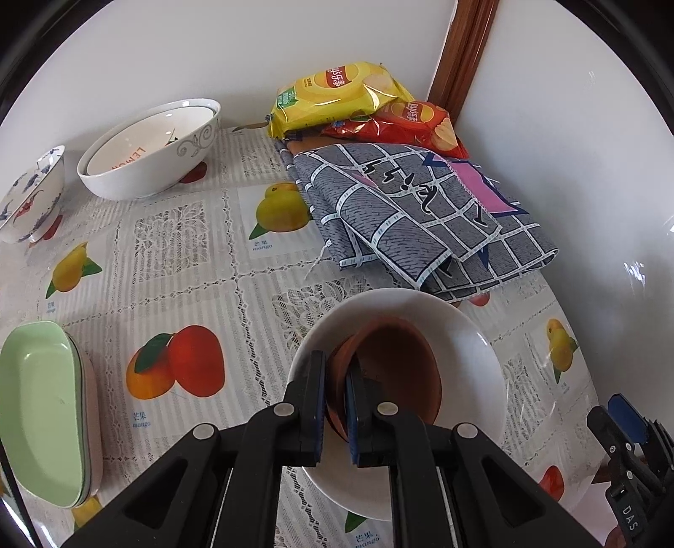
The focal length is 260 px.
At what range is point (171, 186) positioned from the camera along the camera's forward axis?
24.3 cm

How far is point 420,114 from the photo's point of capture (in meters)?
0.295

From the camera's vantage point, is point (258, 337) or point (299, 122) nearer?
point (258, 337)

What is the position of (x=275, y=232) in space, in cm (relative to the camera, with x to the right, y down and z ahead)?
(-5.2, -5.6, 22.9)

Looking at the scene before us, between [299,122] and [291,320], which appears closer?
[291,320]

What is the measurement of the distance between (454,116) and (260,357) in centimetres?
58.4

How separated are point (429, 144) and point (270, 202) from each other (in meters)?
0.227

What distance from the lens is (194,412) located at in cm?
14.3

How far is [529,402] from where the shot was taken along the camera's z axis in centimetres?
17.4

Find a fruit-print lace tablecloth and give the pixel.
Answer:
[177,261]

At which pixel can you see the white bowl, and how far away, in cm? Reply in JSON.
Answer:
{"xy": [476, 354], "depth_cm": 13.6}

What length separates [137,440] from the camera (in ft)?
0.399

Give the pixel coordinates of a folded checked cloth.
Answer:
(421, 219)

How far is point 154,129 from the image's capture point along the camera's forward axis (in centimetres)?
25.5

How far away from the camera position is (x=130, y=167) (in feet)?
0.536

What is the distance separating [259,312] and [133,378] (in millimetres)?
115

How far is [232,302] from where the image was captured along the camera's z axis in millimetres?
187

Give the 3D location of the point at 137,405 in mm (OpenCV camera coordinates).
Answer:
(-141, 81, 134)

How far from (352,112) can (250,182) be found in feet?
0.508

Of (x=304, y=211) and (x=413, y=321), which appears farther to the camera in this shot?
(x=304, y=211)
